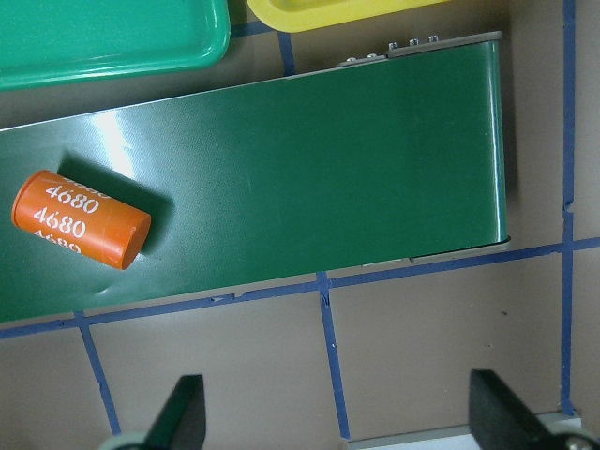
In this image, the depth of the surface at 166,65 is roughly 34.3 centimetres.
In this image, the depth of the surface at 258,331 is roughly 43.8 centimetres.
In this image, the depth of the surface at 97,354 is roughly 44.5 centimetres.
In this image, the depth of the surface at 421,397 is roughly 46.2 centimetres.
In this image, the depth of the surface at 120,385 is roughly 45.6 centimetres.
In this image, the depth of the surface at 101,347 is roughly 44.3 centimetres.
